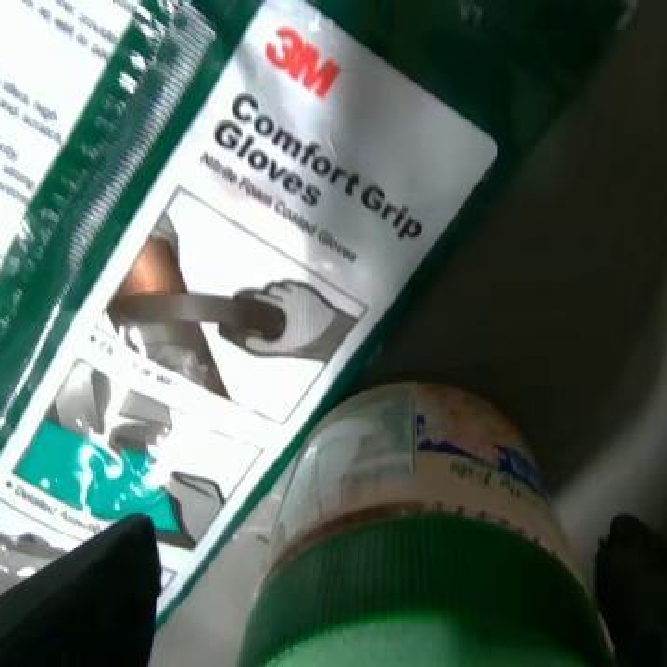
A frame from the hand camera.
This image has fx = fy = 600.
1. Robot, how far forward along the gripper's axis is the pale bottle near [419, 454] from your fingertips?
1.3 cm
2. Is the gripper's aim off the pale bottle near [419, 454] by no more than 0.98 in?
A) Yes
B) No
A
